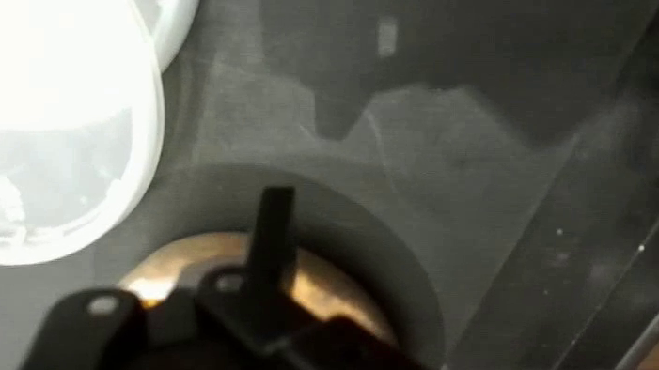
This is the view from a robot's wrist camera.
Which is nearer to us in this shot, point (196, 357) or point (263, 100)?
point (196, 357)
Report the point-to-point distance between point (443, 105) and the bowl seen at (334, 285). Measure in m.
0.065 m
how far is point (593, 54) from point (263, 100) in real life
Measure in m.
0.089 m
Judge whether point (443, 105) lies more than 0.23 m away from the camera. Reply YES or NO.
NO
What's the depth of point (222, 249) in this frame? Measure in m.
0.214 m
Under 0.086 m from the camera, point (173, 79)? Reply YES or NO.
NO
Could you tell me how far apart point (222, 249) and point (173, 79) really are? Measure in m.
0.054 m
